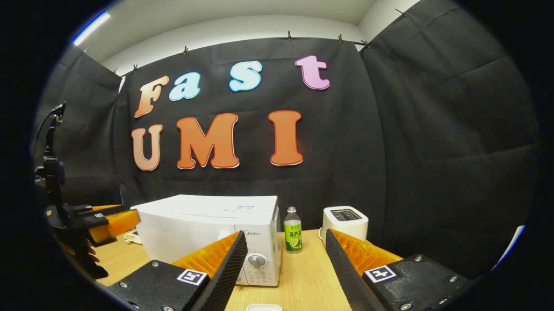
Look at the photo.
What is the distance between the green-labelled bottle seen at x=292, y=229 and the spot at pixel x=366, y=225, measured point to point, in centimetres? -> 24.4 cm
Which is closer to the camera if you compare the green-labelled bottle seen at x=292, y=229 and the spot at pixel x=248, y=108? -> the green-labelled bottle seen at x=292, y=229
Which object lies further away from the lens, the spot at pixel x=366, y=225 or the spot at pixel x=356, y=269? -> the spot at pixel x=366, y=225
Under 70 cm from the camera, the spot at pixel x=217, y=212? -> yes
